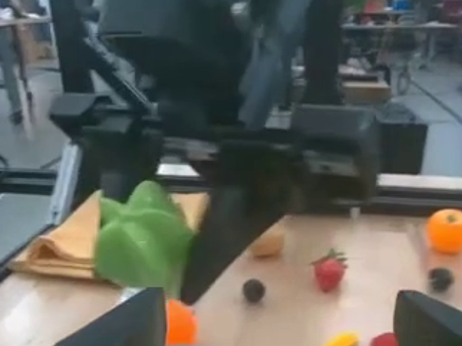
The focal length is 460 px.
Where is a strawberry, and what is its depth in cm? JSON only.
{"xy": [332, 263], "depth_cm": 49.9}
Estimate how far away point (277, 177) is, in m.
0.216
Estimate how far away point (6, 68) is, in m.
4.152
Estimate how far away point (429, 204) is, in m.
0.673
